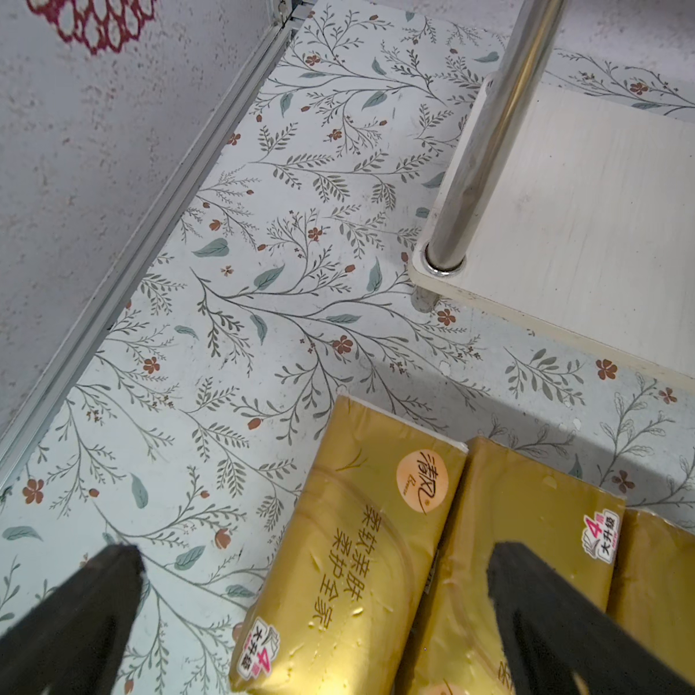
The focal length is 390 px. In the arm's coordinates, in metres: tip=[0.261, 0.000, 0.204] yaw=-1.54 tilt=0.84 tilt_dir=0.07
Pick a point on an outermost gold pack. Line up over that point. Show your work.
Outermost gold pack: at (368, 518)
Where the gripper would land: (334, 531)
Gap right in the image ≈ 0.018 m
Gap up in the image ≈ 0.005 m
Image right, in the arm's axes = (cos(yaw), sin(yaw)) = (cos(-1.54), sin(-1.54)) = (0.031, -1.000)
Image up, in the arm's axes = (-sin(yaw), cos(yaw)) = (1.000, 0.031)
Move = gap right * image right + gap up * image up = 0.018 * (0.031, -1.000) + 0.005 * (1.000, 0.031) = (0.006, -0.018) m
Target = tip + move = (0.261, 0.000) + (0.006, -0.018) = (0.267, -0.018) m
Length of the move = sqrt(0.006^2 + (-0.018)^2) = 0.019 m
Lined up already (within 0.02 m)? 0.019 < 0.02, so yes
